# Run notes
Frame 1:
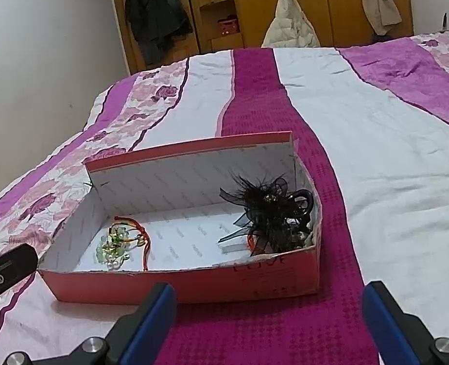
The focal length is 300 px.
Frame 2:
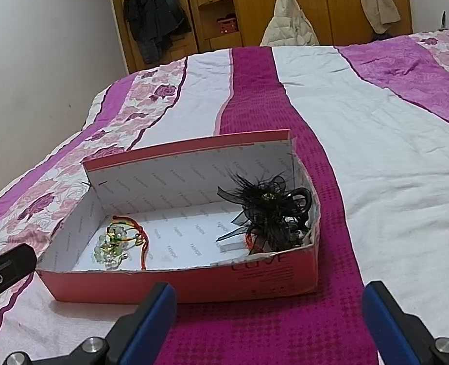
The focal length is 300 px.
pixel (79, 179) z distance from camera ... 539 mm.
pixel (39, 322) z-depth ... 245 mm.
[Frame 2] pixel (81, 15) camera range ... 2300 mm.
